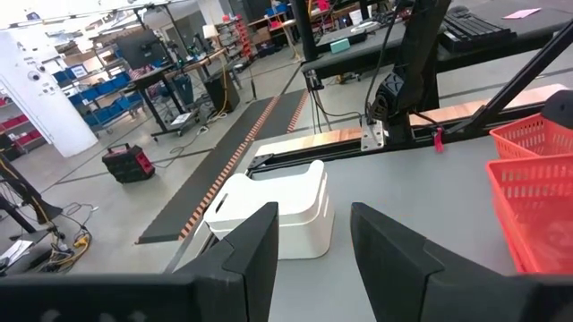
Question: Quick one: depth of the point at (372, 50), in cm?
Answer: Roughly 91.5 centimeters.

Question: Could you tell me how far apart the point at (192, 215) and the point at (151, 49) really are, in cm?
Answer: ~261.0 centimeters

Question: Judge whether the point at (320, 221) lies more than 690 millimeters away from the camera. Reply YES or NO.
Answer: NO

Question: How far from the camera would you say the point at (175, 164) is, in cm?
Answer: Roughly 338.3 centimeters from the viewpoint.

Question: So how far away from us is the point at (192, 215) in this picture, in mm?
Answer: Around 2318 millimeters.

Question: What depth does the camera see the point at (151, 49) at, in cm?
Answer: Looks like 377.1 centimeters.

